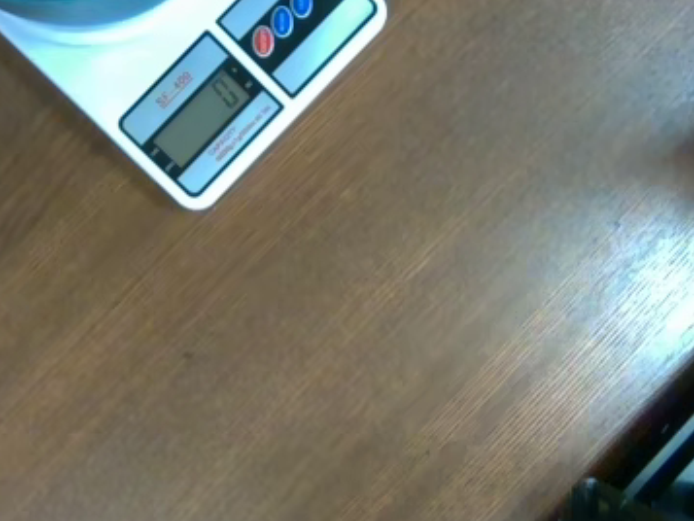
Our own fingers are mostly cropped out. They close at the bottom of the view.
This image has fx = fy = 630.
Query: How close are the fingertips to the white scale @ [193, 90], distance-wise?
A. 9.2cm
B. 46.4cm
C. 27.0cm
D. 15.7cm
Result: C
